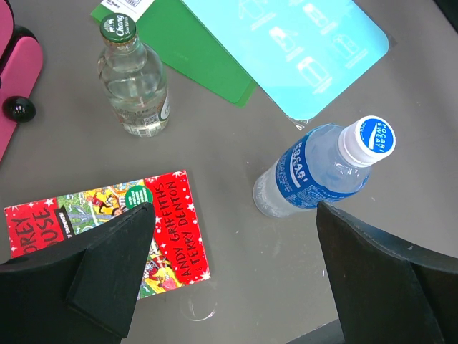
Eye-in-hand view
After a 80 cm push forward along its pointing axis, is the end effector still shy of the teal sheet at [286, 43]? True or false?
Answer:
False
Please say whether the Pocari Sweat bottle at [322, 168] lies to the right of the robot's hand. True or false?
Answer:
True
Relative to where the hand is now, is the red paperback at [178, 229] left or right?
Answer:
Left
